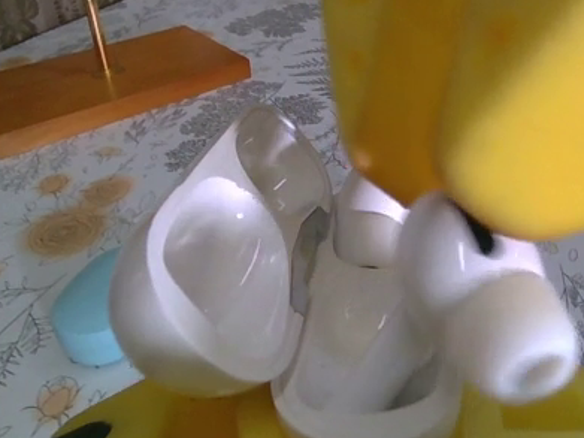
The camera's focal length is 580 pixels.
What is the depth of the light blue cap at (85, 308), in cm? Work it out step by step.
Actual size ≈ 4.4 cm
Opposite edges: (84, 268), (88, 365)
Size in pixels = √((88 - 84)² + (365 - 268)²) = 97 px
Distance = focal length · actual size / size in pixels = 580 · 4.4 / 97 = 26.3 cm
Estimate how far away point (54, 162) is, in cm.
40.3
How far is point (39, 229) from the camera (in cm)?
34.0
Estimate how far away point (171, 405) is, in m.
0.07
